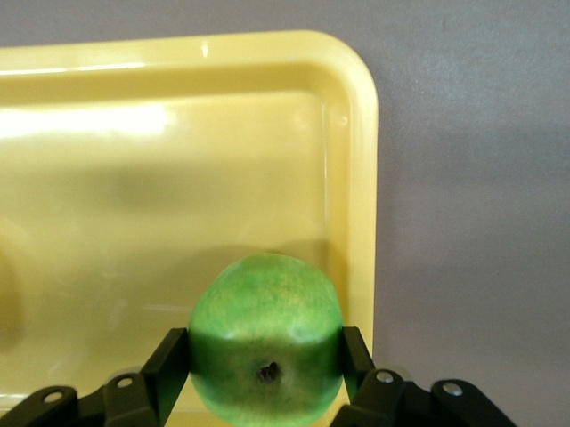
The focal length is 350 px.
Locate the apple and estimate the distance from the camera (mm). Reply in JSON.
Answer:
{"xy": [268, 338], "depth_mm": 132}

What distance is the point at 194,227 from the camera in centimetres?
20.7

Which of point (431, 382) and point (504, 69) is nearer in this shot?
point (504, 69)

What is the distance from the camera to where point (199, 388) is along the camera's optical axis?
0.14 meters

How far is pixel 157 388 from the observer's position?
0.384 feet

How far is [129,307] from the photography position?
224 mm

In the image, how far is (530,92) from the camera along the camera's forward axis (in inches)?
7.29

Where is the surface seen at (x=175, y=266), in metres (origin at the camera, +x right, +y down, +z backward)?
(-0.070, 0.032, -0.215)

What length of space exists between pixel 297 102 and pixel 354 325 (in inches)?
4.90

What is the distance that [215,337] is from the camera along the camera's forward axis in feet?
0.44

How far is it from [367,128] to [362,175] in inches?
0.88

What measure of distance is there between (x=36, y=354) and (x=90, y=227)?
0.349 ft

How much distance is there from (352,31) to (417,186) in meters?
0.09

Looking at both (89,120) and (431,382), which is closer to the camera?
(89,120)

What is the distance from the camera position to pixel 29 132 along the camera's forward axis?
198mm

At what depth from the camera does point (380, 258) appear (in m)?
0.21

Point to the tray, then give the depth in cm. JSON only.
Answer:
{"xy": [361, 178], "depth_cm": 16.8}

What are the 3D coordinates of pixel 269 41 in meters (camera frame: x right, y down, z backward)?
(-0.008, -0.080, -0.157)

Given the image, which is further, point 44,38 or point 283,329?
point 44,38
